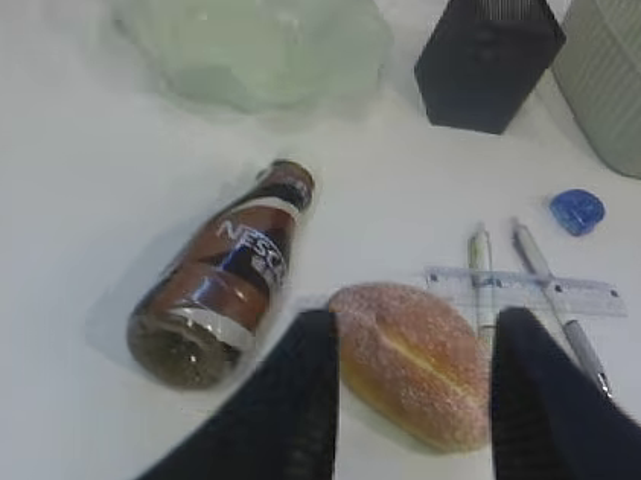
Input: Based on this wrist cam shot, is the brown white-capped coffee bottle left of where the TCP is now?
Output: Yes
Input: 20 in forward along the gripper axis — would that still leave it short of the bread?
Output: No
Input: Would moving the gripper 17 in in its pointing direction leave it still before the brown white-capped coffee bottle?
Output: No
